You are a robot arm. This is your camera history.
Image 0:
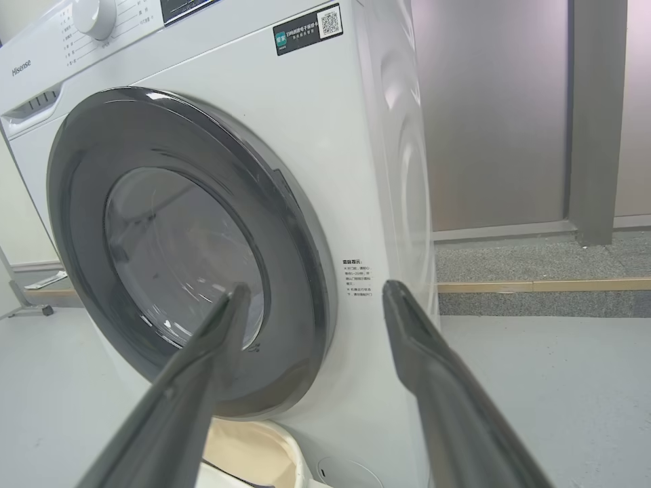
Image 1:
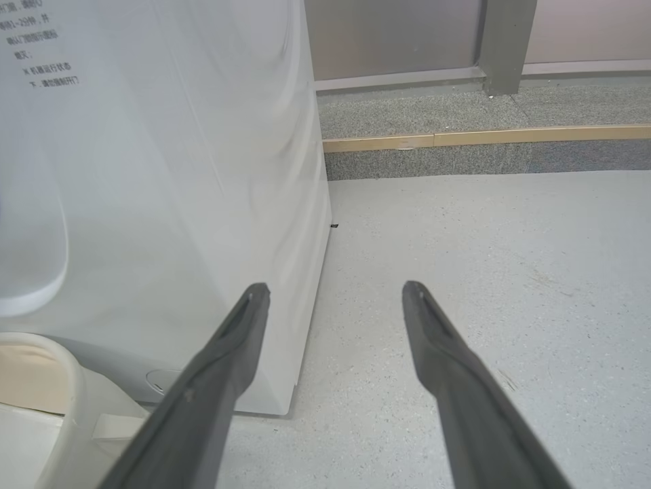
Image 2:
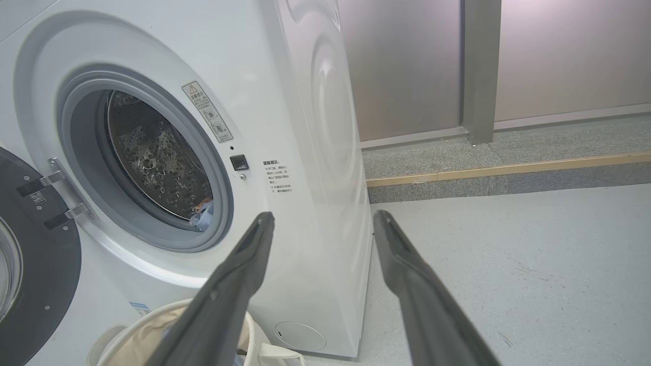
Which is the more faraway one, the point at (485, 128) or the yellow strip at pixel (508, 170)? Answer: The point at (485, 128).
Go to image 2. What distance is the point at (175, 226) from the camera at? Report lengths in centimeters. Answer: 54.1 centimeters.
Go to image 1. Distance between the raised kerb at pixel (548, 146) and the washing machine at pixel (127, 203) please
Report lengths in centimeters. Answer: 89.7 centimeters.
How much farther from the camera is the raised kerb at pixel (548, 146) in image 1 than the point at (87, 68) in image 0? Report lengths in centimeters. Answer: 32.3 centimeters.
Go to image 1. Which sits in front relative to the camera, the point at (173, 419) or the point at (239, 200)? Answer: The point at (173, 419).
